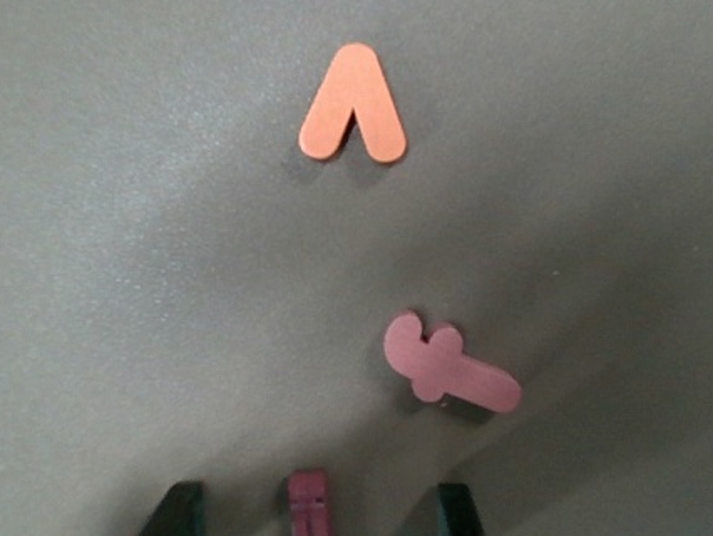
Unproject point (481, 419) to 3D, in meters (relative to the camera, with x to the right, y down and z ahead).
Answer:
(0.029, 0.035, 0.150)

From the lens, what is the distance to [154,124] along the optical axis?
14.3 cm

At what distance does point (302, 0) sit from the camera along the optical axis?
140mm

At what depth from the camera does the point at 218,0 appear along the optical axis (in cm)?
14.0

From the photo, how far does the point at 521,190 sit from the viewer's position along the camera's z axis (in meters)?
0.145

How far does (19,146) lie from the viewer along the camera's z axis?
14.2 cm

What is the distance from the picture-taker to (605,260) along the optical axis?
0.482 feet

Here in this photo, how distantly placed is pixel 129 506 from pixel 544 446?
0.322 feet

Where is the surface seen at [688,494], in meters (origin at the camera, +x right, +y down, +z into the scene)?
(0.079, 0.054, 0.153)

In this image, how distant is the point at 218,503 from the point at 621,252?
0.110m

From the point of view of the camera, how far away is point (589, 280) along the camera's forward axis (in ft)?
0.484

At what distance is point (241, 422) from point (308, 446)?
0.054 ft

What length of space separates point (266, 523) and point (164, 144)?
0.090m

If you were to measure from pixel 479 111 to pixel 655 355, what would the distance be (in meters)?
0.070

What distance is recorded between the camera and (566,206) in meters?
0.146

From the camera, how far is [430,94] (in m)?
0.143

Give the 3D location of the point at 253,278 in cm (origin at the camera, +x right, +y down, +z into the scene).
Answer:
(-2.3, 0.2, 14.6)

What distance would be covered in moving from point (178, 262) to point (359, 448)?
0.059m
